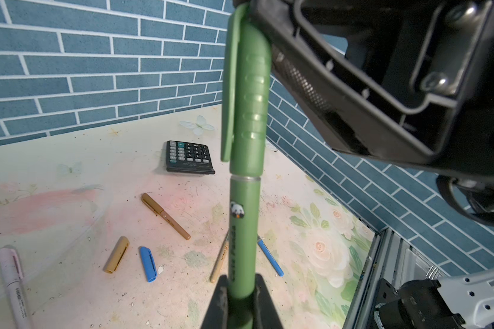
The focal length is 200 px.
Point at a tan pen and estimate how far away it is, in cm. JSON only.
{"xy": [146, 198], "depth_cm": 43.4}
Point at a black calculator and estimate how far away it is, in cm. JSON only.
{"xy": [188, 158], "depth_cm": 53.2}
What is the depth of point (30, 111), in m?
0.42
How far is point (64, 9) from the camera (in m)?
0.36
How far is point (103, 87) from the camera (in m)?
0.49
